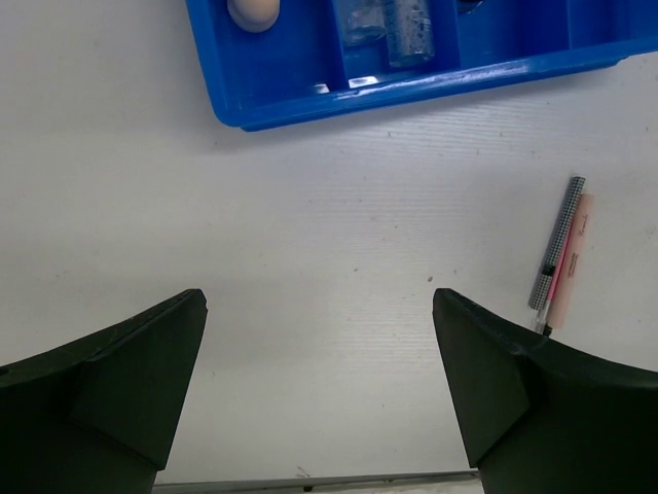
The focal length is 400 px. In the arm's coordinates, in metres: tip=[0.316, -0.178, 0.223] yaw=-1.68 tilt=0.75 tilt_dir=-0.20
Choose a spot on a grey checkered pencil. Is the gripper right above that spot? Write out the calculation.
Grey checkered pencil: at (577, 184)
Going straight down, the gripper lands at: (304, 237)
Gap right in the picture ≈ 0.250 m
Gap up in the picture ≈ 0.045 m
Picture right, in the arm's axes = (cos(yaw), sin(yaw)) = (cos(-1.68), sin(-1.68)) = (-0.109, -0.994)
Picture up, in the arm's axes = (-sin(yaw), cos(yaw)) = (0.994, -0.109)
Move = gap right · picture right + gap up · picture up = 0.250 · (-0.109, -0.994) + 0.045 · (0.994, -0.109) = (0.017, -0.253) m
Goal = tip + move = (0.316, -0.178) + (0.017, -0.253) = (0.333, -0.431) m
Length of the move = √(0.017² + (-0.253)²) = 0.254 m
Lined up (within 0.02 m)? 0.254 ≥ 0.02, so no
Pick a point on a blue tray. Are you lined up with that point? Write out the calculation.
Blue tray: at (286, 74)
Going straight down, the gripper lands at: (304, 237)
Gap right in the picture ≈ -0.013 m
Gap up in the picture ≈ 0.135 m
Picture right, in the arm's axes = (cos(yaw), sin(yaw)) = (cos(-1.68), sin(-1.68)) = (-0.109, -0.994)
Picture up, in the arm's axes = (-sin(yaw), cos(yaw)) = (0.994, -0.109)
Move = gap right · picture right + gap up · picture up = -0.013 · (-0.109, -0.994) + 0.135 · (0.994, -0.109) = (0.136, -0.002) m
Goal = tip + move = (0.316, -0.178) + (0.136, -0.002) = (0.452, -0.180) m
Length of the move = √(0.136² + (-0.002)²) = 0.136 m
Lined up (within 0.02 m)? 0.136 ≥ 0.02, so no
